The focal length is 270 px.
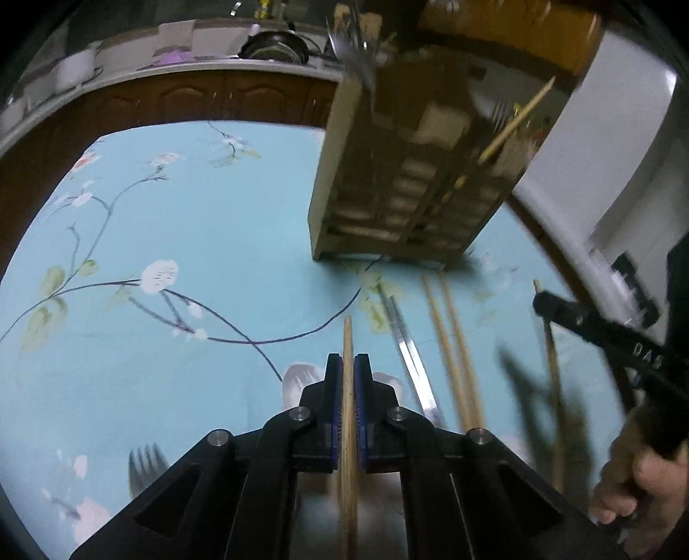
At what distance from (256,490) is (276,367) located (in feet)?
0.43

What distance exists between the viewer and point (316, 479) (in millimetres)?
134

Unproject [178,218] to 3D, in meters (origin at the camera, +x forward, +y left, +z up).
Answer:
(0.227, 0.170, 0.077)

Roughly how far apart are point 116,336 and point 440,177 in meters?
0.27

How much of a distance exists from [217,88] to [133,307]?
1.01 m

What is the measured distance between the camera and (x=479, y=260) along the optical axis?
1.087 feet

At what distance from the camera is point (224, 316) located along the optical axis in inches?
7.30

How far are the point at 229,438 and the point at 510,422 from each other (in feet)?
0.77

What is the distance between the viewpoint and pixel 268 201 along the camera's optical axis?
27.9cm

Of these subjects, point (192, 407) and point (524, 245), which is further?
point (524, 245)

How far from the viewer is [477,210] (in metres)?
0.22

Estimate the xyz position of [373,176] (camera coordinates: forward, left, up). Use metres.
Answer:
(0.181, -0.017, 0.084)

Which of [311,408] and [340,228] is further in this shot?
[340,228]

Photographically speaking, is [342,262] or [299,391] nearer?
[299,391]

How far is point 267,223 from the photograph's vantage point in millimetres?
257

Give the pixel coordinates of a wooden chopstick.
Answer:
(347, 340)

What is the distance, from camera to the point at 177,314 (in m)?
0.17

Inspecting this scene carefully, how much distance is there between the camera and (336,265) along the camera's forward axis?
24.8 centimetres
